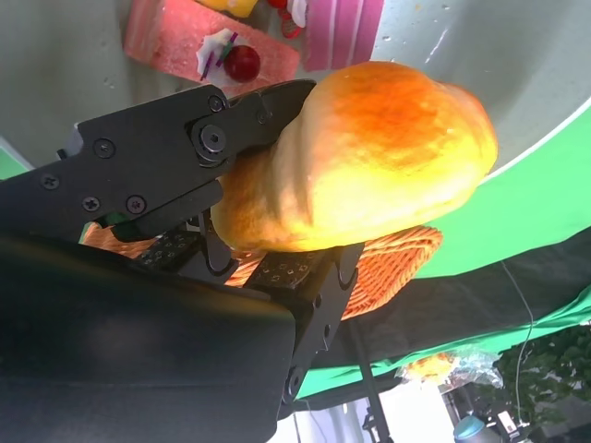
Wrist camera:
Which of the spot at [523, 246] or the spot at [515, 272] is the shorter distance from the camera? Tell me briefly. The spot at [523, 246] sits closer.
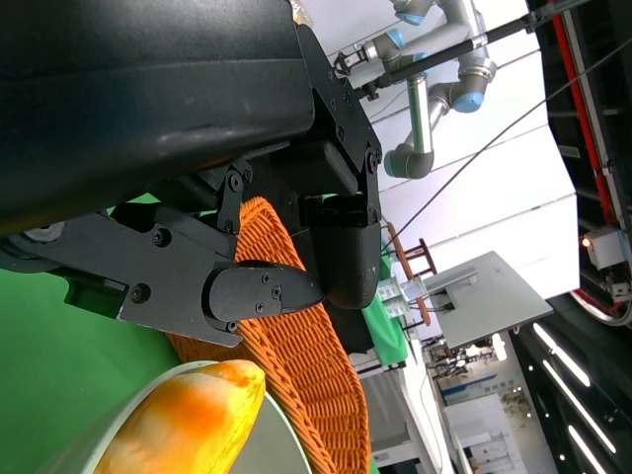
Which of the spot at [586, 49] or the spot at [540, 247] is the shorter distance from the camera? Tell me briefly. The spot at [540, 247] sits closer.
